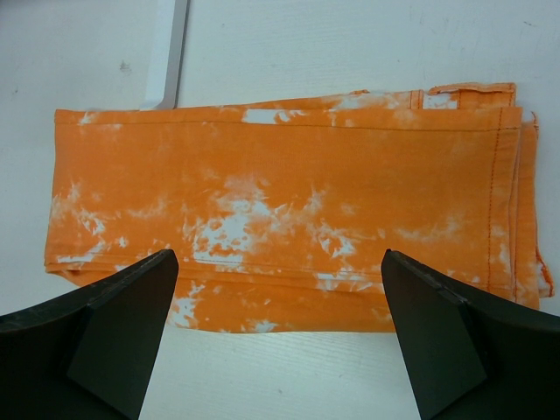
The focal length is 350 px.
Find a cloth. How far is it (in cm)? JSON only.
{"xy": [281, 200], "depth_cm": 33.3}
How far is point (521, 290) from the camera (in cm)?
25.9
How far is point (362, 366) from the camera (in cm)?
31.4
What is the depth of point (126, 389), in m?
0.10
